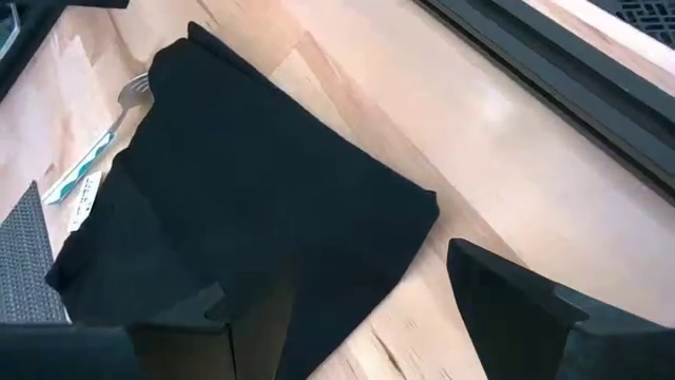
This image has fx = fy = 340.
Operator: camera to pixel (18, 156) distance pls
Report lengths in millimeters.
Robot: 376
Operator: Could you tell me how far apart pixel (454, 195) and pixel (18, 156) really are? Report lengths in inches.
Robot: 18.3
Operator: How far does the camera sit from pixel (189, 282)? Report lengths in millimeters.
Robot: 220
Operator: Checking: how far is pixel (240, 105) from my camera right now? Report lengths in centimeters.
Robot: 22.5
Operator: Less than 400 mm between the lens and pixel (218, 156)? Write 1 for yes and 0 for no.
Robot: 1
